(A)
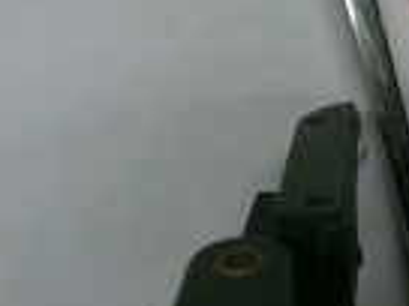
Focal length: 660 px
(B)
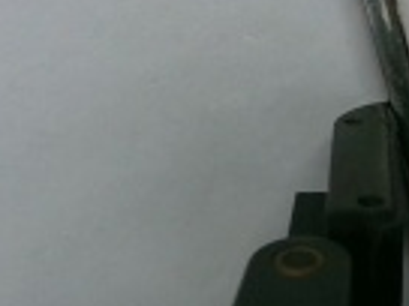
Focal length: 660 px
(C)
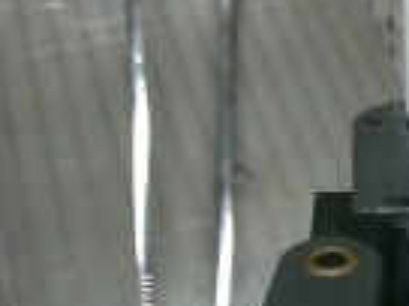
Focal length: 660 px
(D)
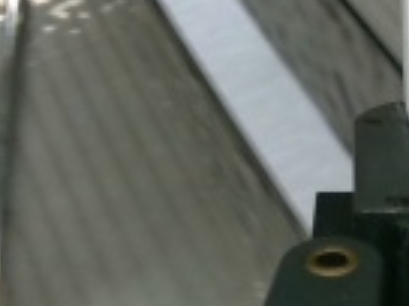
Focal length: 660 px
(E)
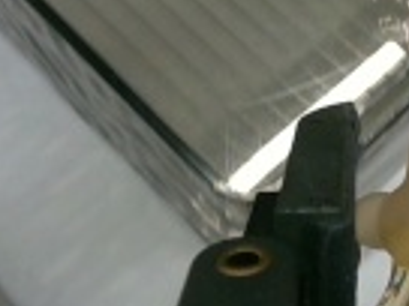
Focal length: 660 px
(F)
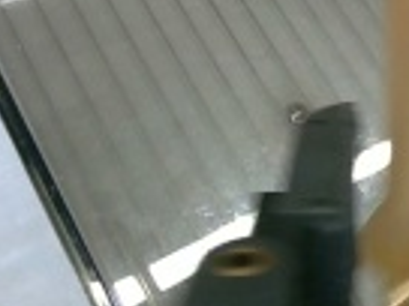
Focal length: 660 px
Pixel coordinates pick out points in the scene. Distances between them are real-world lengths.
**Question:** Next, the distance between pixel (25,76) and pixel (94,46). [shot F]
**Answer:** 0.023 m

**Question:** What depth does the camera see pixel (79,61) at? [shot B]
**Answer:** 0.114 m

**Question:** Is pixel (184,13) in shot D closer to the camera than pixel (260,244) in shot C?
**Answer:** nope

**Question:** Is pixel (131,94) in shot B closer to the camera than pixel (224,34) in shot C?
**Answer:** yep

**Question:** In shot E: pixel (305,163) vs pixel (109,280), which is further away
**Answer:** pixel (109,280)

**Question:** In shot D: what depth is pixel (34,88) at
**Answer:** 0.299 m

